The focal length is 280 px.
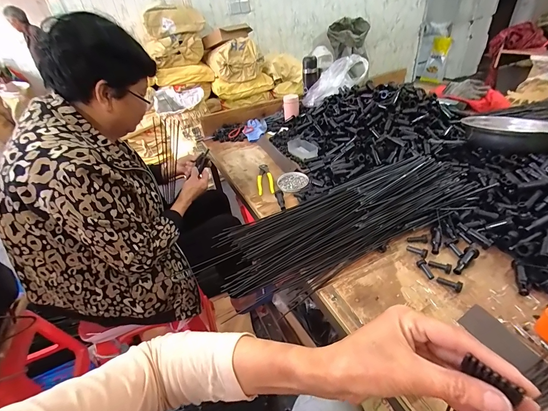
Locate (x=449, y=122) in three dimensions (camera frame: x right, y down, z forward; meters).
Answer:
(0.528, -0.249, 0.835)

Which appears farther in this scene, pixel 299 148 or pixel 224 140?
pixel 224 140

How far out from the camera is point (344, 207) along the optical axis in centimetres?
62.4

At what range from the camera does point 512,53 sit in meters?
1.781

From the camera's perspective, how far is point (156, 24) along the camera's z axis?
181.0cm

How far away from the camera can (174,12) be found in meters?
2.102

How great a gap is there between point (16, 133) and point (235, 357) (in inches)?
25.35

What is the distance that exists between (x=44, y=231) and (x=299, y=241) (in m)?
0.550

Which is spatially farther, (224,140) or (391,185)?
(224,140)

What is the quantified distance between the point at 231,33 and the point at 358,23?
1124 mm

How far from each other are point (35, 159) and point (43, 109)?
0.130 m

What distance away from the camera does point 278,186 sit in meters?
0.810

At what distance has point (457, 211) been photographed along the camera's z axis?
59.4cm

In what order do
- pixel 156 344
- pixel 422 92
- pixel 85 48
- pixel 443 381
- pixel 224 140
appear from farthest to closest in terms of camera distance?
pixel 224 140 → pixel 422 92 → pixel 85 48 → pixel 156 344 → pixel 443 381

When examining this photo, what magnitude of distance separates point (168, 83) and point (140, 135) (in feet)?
1.479

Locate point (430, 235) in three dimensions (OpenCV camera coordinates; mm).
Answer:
(329, 63, 581)

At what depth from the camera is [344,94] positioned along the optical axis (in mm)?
1020

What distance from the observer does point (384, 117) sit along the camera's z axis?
0.856 meters

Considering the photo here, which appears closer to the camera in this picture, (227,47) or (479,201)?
(479,201)

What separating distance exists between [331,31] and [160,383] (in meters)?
2.770

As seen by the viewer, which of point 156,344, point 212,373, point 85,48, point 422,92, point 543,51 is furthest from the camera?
point 543,51

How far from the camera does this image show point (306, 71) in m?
1.161

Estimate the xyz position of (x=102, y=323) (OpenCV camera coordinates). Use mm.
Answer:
(-481, 331, 776)
